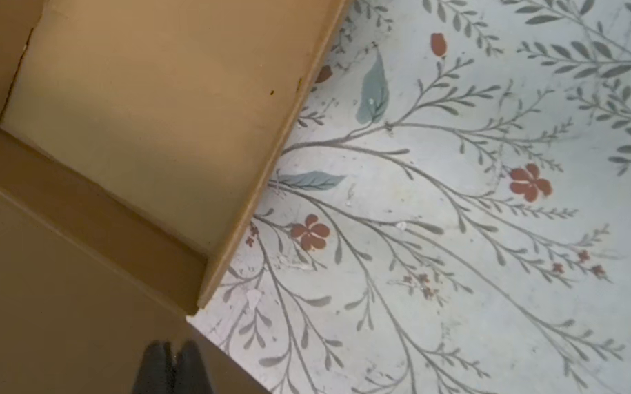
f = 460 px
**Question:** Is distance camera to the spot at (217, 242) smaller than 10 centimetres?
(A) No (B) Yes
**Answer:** A

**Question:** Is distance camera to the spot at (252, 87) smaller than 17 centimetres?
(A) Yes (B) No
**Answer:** B

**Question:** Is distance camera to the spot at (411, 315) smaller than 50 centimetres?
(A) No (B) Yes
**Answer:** B

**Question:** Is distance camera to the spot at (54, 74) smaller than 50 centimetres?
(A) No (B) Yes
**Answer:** B

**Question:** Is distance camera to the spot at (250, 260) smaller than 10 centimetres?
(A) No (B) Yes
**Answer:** A

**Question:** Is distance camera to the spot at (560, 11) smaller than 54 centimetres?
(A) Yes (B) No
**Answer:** A

